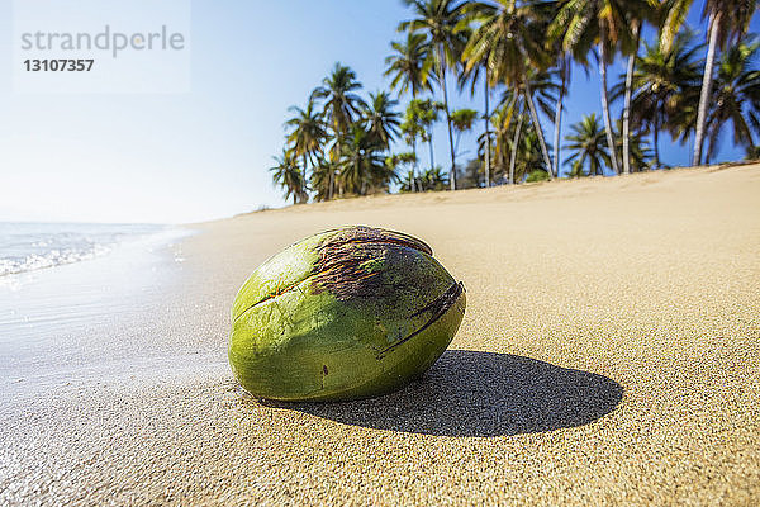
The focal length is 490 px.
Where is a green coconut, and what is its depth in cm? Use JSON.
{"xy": [343, 316], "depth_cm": 45.3}
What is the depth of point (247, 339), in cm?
48.6
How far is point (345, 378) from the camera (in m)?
0.458
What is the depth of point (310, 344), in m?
0.453
